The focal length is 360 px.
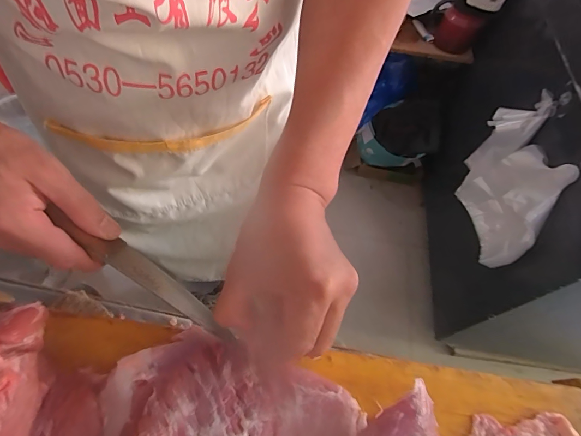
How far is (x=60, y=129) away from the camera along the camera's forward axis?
35.6 cm

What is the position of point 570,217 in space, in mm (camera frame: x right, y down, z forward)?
(529, -4, 714)

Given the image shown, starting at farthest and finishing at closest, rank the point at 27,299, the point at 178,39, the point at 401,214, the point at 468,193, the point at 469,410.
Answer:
the point at 401,214, the point at 468,193, the point at 27,299, the point at 469,410, the point at 178,39

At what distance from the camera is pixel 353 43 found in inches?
10.84

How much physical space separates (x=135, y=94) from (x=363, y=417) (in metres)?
0.331

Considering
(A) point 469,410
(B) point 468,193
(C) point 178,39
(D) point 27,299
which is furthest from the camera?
(B) point 468,193

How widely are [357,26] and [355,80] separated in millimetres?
41

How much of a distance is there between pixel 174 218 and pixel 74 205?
0.268 metres

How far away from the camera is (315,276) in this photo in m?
0.231

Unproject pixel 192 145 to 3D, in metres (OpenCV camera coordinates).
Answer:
(-0.110, -0.082, 0.389)

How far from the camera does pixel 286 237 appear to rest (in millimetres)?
253

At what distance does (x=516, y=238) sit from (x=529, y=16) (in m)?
0.681

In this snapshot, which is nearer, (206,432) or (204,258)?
(206,432)

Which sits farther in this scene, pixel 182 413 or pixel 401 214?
pixel 401 214

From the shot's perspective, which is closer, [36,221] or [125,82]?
[36,221]

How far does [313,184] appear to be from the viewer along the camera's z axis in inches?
10.84

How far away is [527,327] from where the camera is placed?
1331 millimetres

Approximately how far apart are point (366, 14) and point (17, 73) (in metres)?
0.329

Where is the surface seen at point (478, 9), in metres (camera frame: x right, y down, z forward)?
(0.533, -0.600, 1.029)

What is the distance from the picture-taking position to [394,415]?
0.833 feet

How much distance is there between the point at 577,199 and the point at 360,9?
0.643 m

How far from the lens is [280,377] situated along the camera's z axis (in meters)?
0.271

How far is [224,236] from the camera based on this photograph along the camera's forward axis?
65.7 cm
